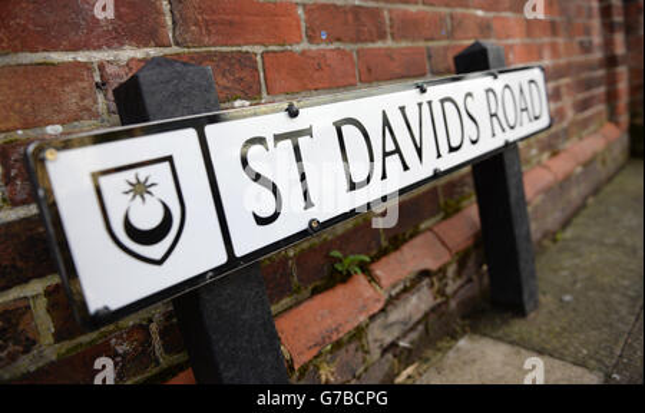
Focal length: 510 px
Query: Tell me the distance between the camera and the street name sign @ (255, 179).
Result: about 68.6 centimeters
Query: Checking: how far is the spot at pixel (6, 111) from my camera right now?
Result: about 69.9 centimeters
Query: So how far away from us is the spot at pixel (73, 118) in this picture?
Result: about 75.8 centimeters
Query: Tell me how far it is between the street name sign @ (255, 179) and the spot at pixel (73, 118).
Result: about 30.5 centimeters
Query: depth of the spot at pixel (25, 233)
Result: about 72.1 centimeters
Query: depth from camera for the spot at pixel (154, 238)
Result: about 59.8 centimeters
